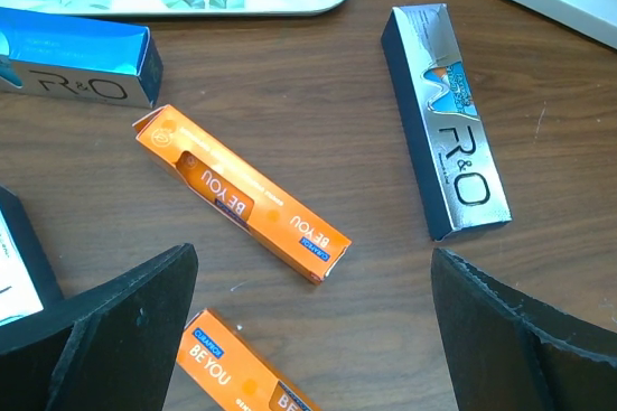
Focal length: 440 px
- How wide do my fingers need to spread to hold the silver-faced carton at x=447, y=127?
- 58 mm
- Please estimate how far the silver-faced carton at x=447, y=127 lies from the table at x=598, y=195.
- 157 mm
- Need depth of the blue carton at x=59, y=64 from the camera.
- 289 mm
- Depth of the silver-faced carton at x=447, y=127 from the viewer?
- 323 mm
